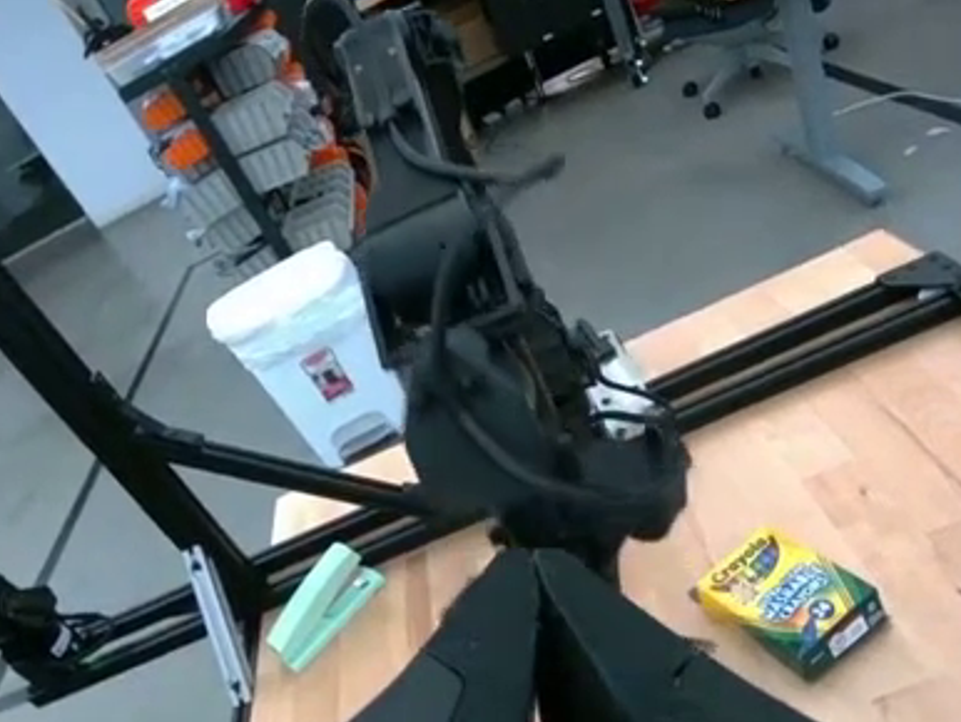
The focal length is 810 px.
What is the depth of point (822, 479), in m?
0.64
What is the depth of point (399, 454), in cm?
91.8
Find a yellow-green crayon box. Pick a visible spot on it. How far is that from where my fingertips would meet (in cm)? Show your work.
Where the fingertips would meet: at (527, 582), depth ≈ 10.9 cm
Yellow-green crayon box: at (780, 588), depth ≈ 54.6 cm
Forward = object depth − fingertip depth = 54.6 − 10.9 = 43.7 cm
Right of the fingertips ≈ 21.4 cm
Down from the fingertips ≈ 7.9 cm
Distance = √(forward² + right² + down²) = √(43.7² + 21.4² + 7.9²) = 49.3 cm
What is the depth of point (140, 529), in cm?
287.2
